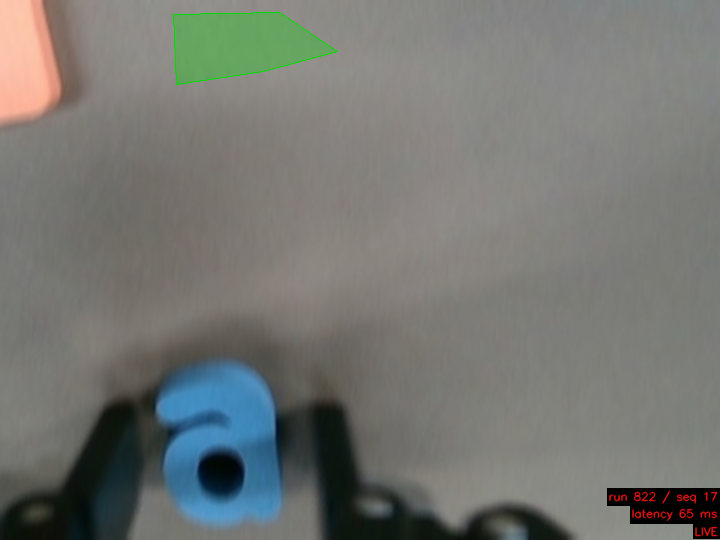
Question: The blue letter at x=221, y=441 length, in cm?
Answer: Somewhere around 3.5 cm.

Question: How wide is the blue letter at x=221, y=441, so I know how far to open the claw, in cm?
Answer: 2.3 cm wide.

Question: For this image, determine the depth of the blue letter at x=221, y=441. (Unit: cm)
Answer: Close to 15.0 cm.

